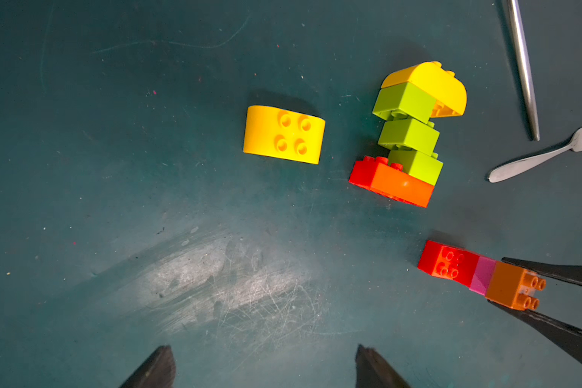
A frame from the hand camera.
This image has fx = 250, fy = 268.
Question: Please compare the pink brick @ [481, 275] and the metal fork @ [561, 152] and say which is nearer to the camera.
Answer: the pink brick

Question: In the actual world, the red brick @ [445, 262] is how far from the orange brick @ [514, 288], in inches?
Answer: approximately 2.3 inches

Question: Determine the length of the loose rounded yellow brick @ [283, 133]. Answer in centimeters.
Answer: approximately 5.9 centimeters

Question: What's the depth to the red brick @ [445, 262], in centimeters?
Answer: approximately 26.7 centimeters

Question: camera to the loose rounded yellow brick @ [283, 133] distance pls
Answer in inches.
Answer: approximately 7.3 inches

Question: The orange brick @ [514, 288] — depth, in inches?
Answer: approximately 8.3 inches

